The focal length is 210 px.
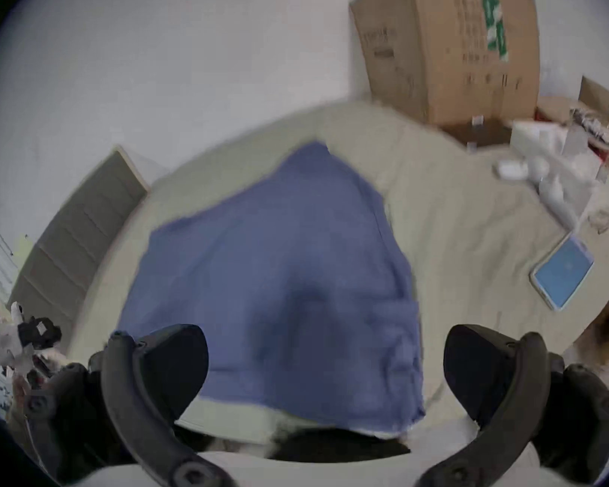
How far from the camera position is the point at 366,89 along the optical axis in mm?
874

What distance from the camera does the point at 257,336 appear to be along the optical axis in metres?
0.281

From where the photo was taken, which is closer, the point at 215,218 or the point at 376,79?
the point at 215,218

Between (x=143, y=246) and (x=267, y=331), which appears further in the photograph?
(x=143, y=246)

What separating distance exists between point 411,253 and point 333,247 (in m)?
0.121

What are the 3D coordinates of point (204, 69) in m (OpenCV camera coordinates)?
(-0.530, -0.851, 0.749)

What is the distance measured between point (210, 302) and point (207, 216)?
26.1 cm

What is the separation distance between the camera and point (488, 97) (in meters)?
0.368

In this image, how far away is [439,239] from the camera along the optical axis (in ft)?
0.919

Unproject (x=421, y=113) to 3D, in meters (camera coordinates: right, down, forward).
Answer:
(0.350, -0.393, 0.496)

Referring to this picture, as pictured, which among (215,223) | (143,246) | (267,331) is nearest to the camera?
(267,331)

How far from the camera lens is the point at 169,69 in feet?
2.318

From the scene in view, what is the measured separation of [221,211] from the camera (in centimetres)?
51.9

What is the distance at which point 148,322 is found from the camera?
1.194 ft

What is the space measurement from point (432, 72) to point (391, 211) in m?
0.431

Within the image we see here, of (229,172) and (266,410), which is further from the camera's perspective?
(229,172)

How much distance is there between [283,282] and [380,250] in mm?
155

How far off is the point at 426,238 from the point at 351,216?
13.3cm

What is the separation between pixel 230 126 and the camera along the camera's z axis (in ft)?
3.292

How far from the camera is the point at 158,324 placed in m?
0.346

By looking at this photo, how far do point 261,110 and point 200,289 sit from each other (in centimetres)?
96.5

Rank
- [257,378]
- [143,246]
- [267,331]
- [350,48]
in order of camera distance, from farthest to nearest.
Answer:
[350,48]
[143,246]
[267,331]
[257,378]

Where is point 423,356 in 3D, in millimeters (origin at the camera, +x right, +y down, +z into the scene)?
(131, 132, 196)
